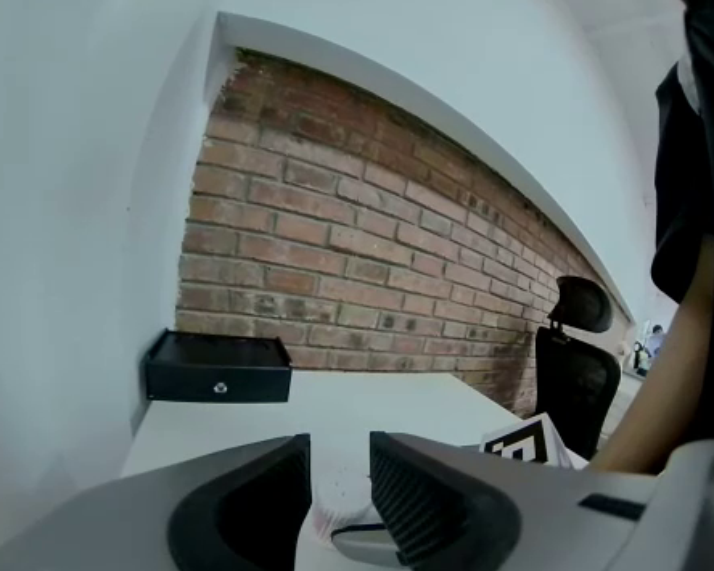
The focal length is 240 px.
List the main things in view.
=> In view are a brick wall, a white table, a black box with a lock, a black office chair, a white block with a black marker, part of a person, and the gripper's jaws.
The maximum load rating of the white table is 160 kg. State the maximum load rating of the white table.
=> 160 kg
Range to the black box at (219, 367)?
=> 0.338 meters
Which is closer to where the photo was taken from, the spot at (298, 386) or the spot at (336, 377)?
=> the spot at (298, 386)
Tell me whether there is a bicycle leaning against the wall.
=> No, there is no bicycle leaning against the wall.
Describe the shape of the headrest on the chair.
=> The headrest is a rounded oval.
